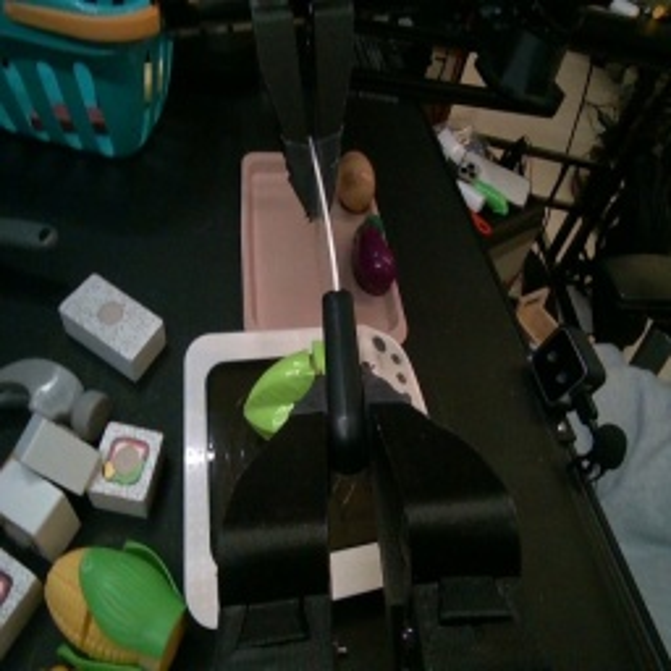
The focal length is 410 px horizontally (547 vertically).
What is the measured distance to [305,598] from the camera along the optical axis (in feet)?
0.232

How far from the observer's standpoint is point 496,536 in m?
0.073

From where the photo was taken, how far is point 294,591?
0.231ft

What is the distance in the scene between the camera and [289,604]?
7.1 centimetres

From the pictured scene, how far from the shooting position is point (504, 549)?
0.242 feet
